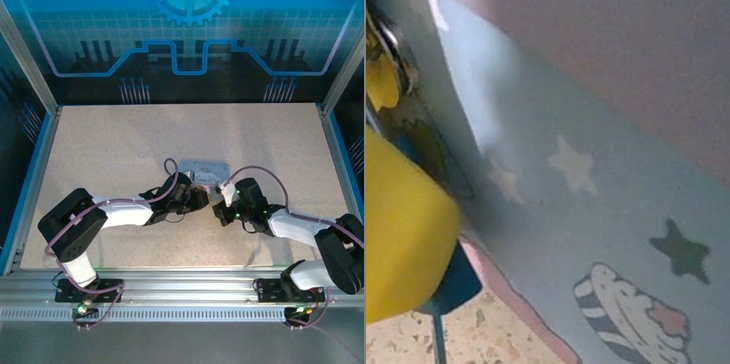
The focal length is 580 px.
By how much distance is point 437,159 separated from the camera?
0.09 m

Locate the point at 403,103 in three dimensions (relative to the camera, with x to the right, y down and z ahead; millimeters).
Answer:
(-21, -11, 83)

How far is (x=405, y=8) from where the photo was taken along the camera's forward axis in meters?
0.07

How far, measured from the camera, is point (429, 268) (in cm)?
7.3

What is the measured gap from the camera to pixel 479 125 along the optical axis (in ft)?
0.25

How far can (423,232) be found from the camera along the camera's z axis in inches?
2.76

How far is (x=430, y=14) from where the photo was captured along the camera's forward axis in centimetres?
6.6

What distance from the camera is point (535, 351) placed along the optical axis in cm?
13.7

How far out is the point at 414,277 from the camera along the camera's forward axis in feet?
0.23

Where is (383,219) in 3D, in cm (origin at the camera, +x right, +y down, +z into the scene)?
(-1.8, 0.4, 6.3)

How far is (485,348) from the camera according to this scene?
13.9cm
